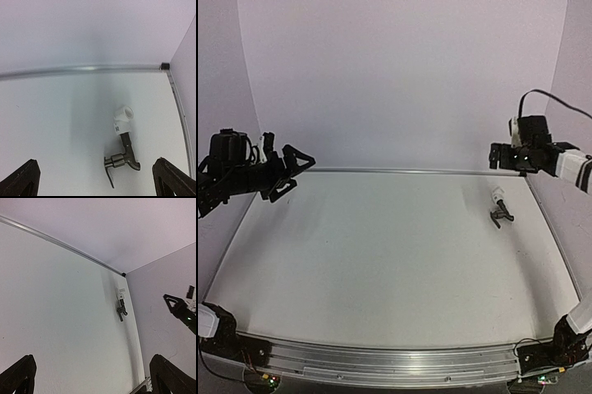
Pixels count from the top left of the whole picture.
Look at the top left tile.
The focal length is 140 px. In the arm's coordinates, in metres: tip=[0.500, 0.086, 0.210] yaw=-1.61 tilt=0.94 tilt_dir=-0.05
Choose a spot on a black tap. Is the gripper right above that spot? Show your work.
Black tap: at (123, 158)
Spot straight below the gripper: (95, 167)
Error right in the image: about 0.059 m
Error up in the image: about 0.017 m
Image right, in the arm's axes = (cos(yaw), sin(yaw)) = (cos(-1.61), sin(-1.61)) = (-0.039, -0.999)
Image up, in the arm's axes = (-sin(yaw), cos(yaw)) = (0.999, -0.039)
Move = error right * image right + error up * image up = 0.059 * (-0.039, -0.999) + 0.017 * (0.999, -0.039) = (0.015, -0.060) m
Target = tip + move = (0.500, 0.086) + (0.015, -0.060) = (0.515, 0.026) m
Distance to move = sqrt(0.015^2 + (-0.060)^2) = 0.062 m
Lined up (within 0.02 m)? 0.062 >= 0.02, so no
